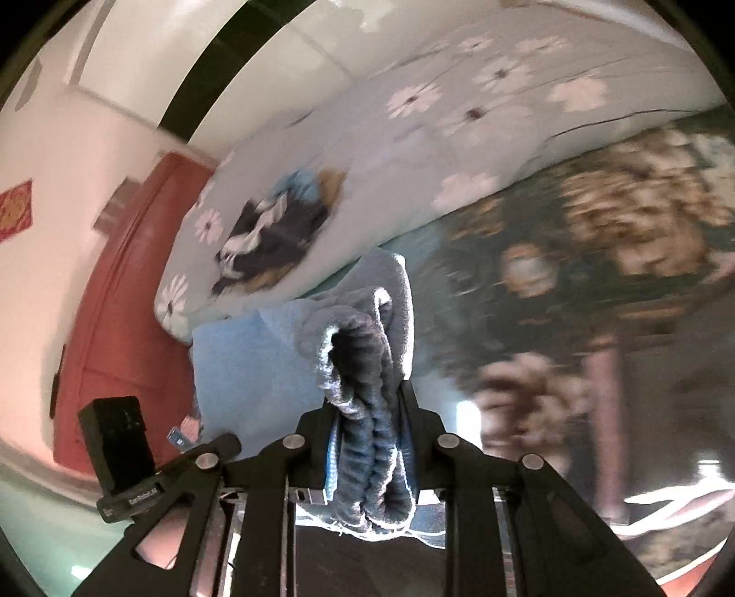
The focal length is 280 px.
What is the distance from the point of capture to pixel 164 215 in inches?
41.96

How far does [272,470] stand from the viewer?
2.61 inches

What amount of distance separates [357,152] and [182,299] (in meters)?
0.734

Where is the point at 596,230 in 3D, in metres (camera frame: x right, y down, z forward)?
(0.304, -0.113, 0.266)

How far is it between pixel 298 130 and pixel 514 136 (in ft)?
3.812

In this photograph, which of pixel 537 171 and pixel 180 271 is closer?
pixel 537 171

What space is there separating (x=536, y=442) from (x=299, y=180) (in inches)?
28.44

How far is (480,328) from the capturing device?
35.1 centimetres

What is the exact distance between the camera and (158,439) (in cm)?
79.1

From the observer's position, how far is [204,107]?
115.9 centimetres

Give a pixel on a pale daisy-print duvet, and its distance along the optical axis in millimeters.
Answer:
(460, 115), 427 millimeters

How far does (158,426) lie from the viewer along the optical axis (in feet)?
2.660

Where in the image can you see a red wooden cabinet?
(120, 294)

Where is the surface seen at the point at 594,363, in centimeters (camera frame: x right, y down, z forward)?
(25.3, 5.1, 23.3)

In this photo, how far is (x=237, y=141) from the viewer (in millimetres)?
1414

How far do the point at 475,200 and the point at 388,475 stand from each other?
0.436 m

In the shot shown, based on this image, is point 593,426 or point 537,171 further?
point 537,171

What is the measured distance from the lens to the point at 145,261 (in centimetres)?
95.3

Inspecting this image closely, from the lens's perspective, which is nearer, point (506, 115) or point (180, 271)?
point (506, 115)
